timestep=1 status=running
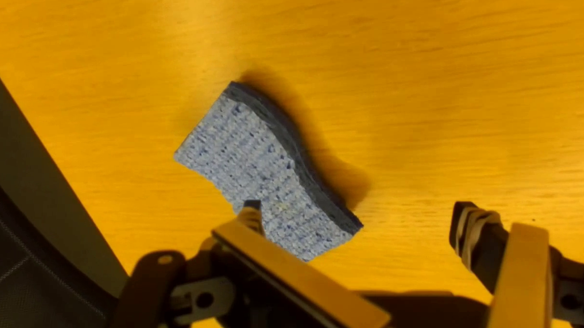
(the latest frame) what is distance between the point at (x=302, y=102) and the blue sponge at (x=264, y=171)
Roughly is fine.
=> 45 millimetres
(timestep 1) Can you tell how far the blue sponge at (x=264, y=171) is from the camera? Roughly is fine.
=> 205 millimetres
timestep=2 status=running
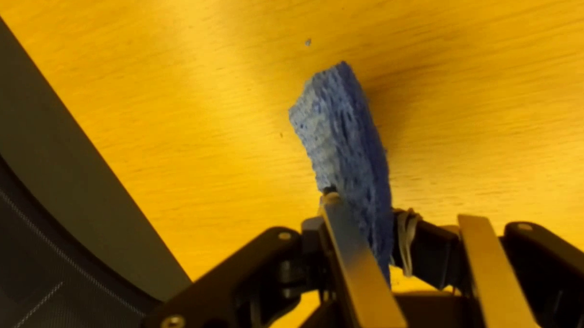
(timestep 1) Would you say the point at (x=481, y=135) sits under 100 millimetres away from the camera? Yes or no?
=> No
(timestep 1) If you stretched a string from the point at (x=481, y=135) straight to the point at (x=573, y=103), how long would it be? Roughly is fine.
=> 39 millimetres
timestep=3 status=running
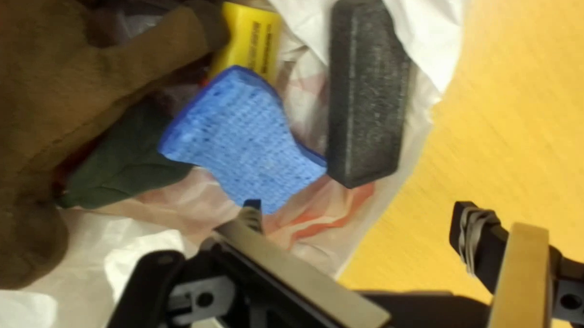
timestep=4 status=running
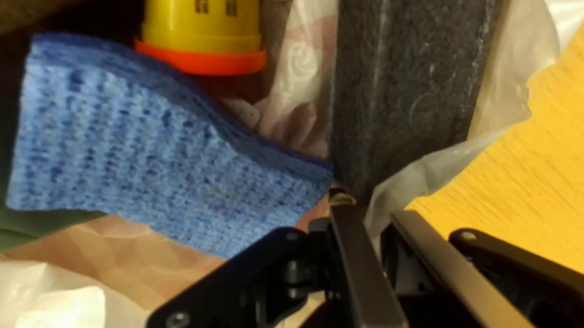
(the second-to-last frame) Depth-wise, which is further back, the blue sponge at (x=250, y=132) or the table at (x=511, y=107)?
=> The table
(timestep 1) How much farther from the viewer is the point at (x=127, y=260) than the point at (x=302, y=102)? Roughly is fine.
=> 133 millimetres
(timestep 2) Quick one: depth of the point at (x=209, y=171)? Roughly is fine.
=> 253 millimetres
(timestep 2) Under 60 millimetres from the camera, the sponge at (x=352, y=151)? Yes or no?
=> No
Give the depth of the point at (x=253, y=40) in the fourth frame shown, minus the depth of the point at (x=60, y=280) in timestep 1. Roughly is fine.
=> -411 millimetres
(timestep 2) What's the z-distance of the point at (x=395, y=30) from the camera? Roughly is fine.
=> 170 millimetres
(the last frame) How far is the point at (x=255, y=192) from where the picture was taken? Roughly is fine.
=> 139 millimetres
